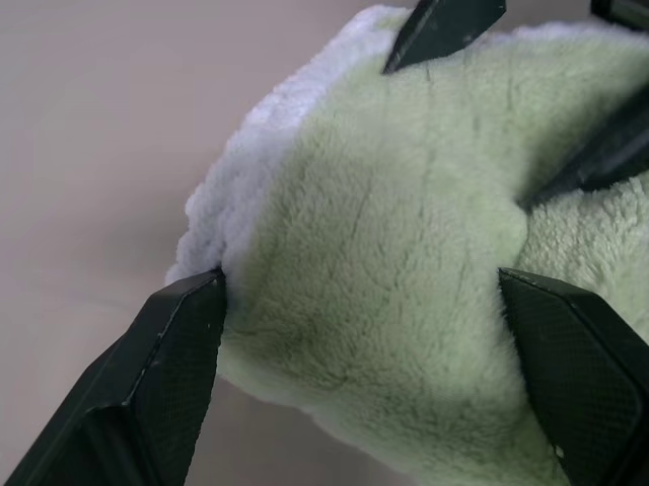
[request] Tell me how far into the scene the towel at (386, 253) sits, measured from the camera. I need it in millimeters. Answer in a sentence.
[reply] The estimated depth of the towel at (386, 253) from the camera is 92 mm.
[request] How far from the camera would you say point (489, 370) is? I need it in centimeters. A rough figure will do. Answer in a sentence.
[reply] From where the picture was taken, point (489, 370) is about 9 cm away.
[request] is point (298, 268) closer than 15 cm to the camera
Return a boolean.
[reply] True
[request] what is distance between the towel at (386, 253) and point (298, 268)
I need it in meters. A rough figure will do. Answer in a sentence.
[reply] From the towel at (386, 253) to point (298, 268) it is 0.02 m.
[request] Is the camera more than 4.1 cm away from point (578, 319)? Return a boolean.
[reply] True
